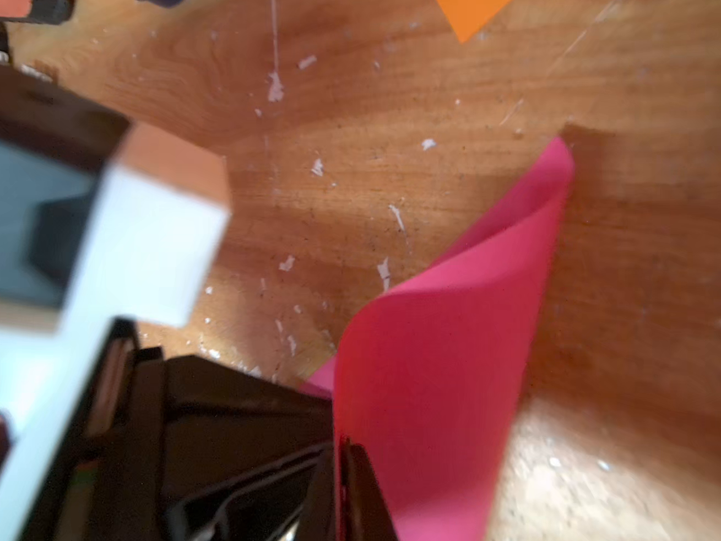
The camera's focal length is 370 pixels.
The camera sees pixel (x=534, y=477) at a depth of 12.2 cm.
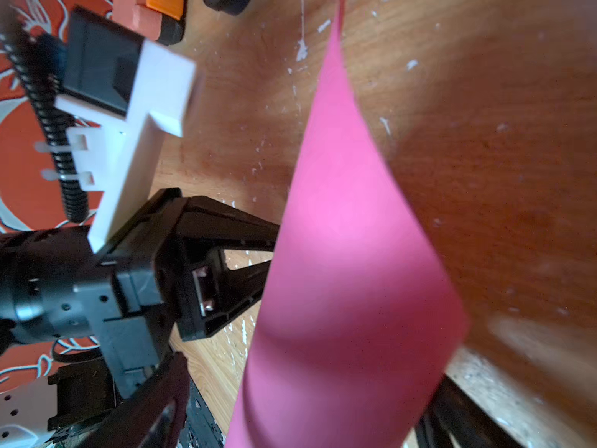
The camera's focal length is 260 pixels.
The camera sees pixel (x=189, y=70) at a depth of 10.2 cm.
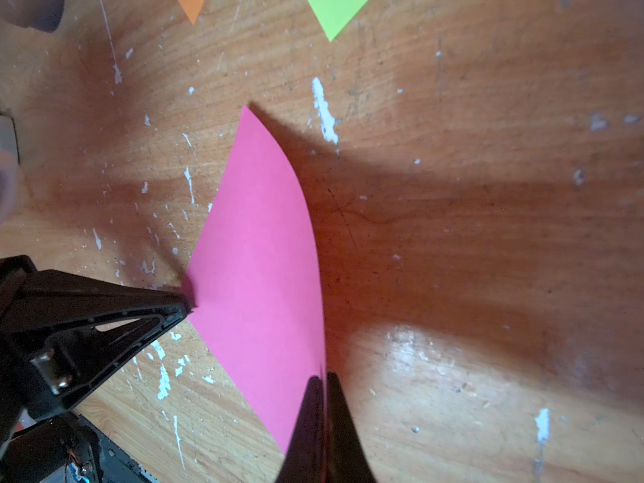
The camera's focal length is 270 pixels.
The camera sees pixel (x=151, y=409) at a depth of 25.6 cm.
